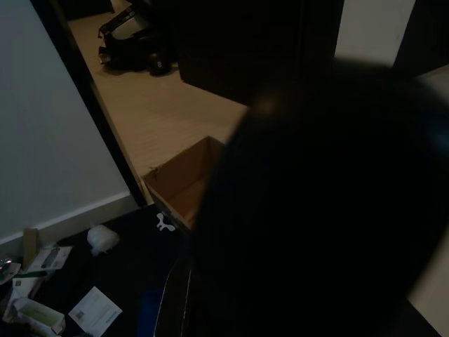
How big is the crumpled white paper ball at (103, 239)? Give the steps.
Physical size ≈ 9.5 cm
Edge pixels: (98, 224), (107, 251)
Size in pixels = √((107 − 98)² + (251 − 224)²) = 28 px
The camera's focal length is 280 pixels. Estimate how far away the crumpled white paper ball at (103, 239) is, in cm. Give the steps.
Distance = focal length × physical size ÷ size in pixels = 280 × 9.5 ÷ 28 = 95.0 cm
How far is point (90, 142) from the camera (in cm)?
79.6
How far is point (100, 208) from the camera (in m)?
0.96
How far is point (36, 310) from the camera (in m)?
0.76
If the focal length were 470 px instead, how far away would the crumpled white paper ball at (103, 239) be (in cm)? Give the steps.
Distance = focal length × physical size ÷ size in pixels = 470 × 9.5 ÷ 28 = 159.5 cm
